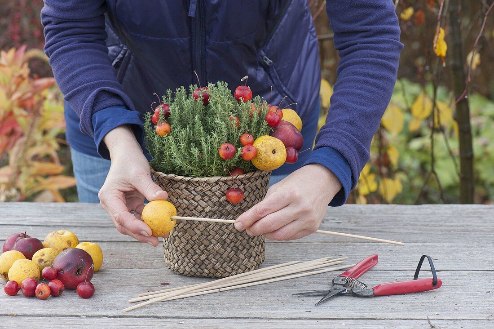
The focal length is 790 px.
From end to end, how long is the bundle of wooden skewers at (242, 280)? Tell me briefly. 29.1 cm end to end.
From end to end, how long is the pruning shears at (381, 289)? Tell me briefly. 17.7 cm, roughly.
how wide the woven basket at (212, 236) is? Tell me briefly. Around 12.5 cm, I'd say.
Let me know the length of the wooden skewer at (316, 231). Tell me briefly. 29.2 cm or so.
